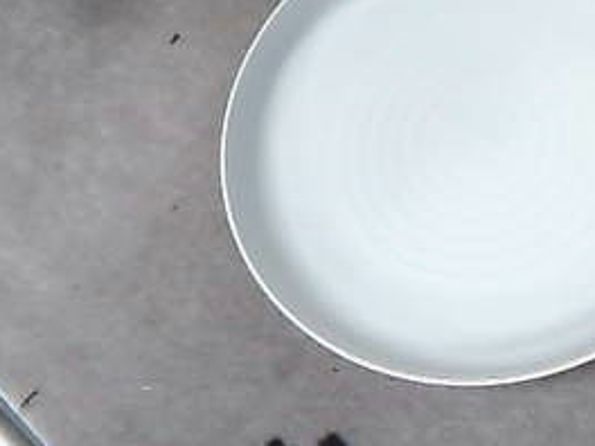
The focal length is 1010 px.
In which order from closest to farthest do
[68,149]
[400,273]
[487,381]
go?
1. [487,381]
2. [400,273]
3. [68,149]

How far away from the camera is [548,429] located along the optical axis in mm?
326

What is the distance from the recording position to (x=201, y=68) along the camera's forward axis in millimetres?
418

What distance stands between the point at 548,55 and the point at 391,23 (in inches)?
2.45

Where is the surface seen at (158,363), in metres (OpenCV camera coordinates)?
(-0.052, 0.053, 0.378)

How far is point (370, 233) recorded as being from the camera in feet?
1.200

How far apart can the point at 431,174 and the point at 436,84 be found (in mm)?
36

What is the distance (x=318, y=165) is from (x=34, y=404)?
142 millimetres

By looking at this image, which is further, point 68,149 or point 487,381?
point 68,149

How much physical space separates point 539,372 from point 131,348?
154mm

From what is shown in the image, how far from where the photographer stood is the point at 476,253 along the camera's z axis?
0.351 metres

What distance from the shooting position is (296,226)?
1.229 feet

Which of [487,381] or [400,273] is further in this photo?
[400,273]

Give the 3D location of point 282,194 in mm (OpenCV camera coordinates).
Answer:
(-5, -11, 380)

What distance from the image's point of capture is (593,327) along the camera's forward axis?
0.325 m

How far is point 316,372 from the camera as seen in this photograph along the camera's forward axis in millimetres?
358

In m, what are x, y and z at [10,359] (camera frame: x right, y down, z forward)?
(-0.113, 0.054, 0.399)

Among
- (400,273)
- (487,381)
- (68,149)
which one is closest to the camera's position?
(487,381)

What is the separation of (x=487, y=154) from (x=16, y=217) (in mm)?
195

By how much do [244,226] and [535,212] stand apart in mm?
103

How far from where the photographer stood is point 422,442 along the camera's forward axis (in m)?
0.338

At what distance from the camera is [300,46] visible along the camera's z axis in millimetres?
397
